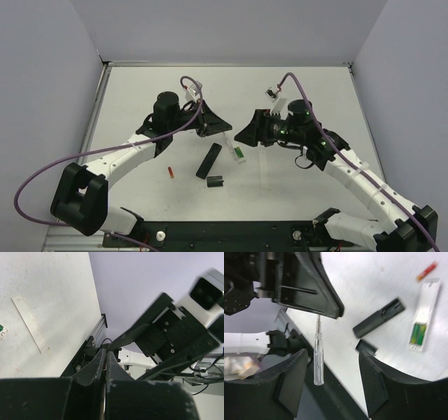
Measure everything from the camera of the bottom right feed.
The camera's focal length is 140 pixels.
1. What's the distance to the green batteries at (417, 333) from the camera position? In inches, please.
11.3
2. What does the white remote at (427, 299) measure lengthwise? In inches, please.
6.3
3. I'd like the distance from the camera to the white remote at (427, 299). In inches, please.
11.2
